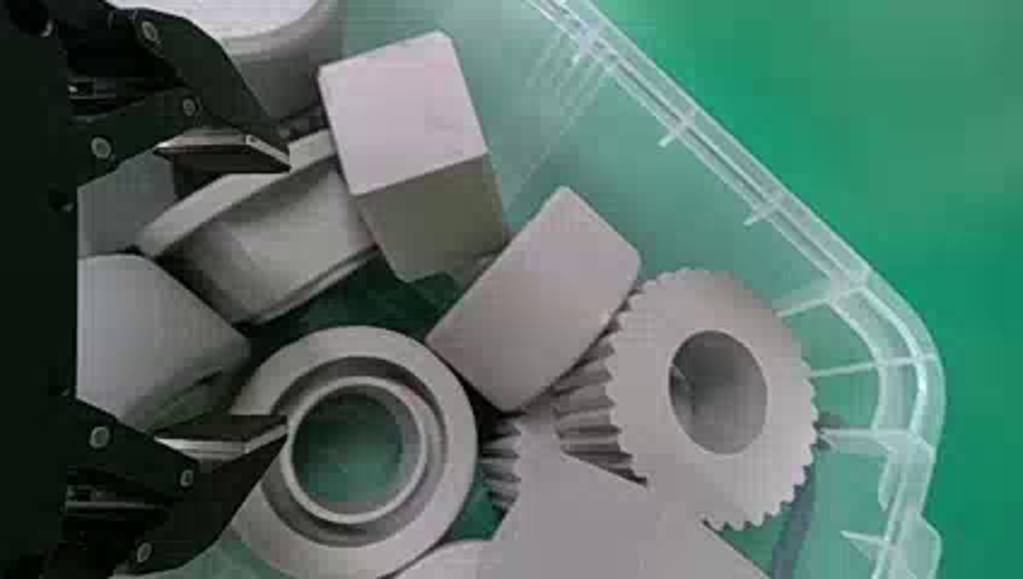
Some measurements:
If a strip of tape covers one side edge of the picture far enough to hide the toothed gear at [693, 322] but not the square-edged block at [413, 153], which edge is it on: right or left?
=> right
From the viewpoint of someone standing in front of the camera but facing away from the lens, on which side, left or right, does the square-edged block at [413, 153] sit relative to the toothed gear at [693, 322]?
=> left
